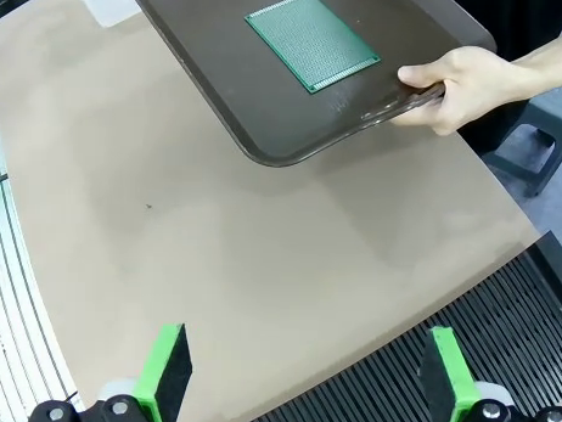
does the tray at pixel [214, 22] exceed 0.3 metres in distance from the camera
yes
